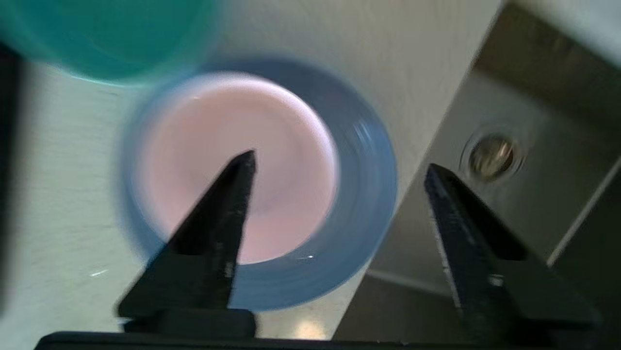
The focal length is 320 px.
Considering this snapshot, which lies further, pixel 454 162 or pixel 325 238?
pixel 454 162

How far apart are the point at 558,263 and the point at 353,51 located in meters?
0.642

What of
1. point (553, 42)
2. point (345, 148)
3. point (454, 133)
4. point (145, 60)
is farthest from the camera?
point (454, 133)

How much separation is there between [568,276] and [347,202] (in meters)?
0.577

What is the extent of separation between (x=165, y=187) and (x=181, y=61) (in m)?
0.094

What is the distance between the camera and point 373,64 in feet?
0.780

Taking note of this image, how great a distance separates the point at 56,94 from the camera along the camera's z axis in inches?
8.21

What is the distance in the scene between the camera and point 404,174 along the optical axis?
0.858 ft

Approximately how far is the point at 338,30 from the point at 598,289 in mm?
646

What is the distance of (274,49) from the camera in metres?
0.219

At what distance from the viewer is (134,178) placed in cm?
23.4

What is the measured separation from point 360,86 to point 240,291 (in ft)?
0.629

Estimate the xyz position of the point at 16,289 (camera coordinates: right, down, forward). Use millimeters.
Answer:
(-237, 87, 245)

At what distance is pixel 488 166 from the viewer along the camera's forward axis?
553 millimetres

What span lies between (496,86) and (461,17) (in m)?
0.317

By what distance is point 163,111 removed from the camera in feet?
0.720

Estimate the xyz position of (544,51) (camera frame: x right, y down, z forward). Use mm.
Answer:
(290, -162, 395)

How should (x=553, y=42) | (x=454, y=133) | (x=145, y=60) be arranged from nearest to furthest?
1. (x=145, y=60)
2. (x=553, y=42)
3. (x=454, y=133)

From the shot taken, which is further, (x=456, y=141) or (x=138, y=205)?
(x=456, y=141)

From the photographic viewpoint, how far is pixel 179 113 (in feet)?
0.731

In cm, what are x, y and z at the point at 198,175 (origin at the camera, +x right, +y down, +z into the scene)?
(-8.8, -0.3, 23.9)

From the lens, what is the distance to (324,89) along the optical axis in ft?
0.780

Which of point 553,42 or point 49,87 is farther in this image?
point 553,42
